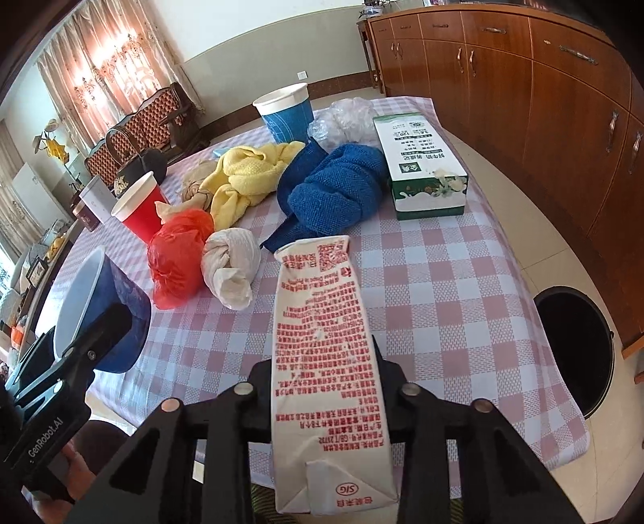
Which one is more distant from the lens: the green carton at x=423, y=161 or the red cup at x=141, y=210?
Between the red cup at x=141, y=210 and the green carton at x=423, y=161, the one that lies farther from the camera is the red cup.
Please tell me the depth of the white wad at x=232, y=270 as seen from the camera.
The z-distance from the camera to the white wad at x=232, y=270 is 5.9 inches.
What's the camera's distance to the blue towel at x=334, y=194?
Seen from the camera, the blue towel at x=334, y=194 lies at a depth of 6.3 inches.
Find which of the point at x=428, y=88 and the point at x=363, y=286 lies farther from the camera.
As for the point at x=428, y=88 and the point at x=363, y=286, the farther away is the point at x=428, y=88.
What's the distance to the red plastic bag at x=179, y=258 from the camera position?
From the viewpoint of this photo, the red plastic bag at x=179, y=258 is 6.0 inches away.
